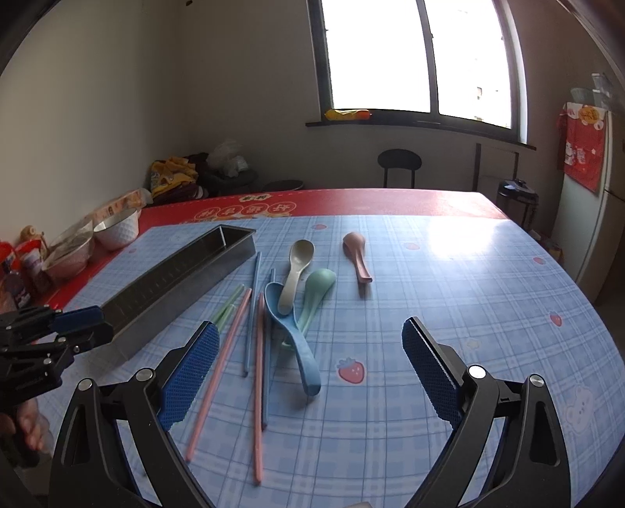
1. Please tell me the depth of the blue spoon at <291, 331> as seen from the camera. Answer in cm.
The camera is 22.9cm from the blue spoon at <291, 331>.
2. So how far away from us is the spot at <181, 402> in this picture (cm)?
Looks like 6.9cm.
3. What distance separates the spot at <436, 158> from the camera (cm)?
I'd say 119.4cm.
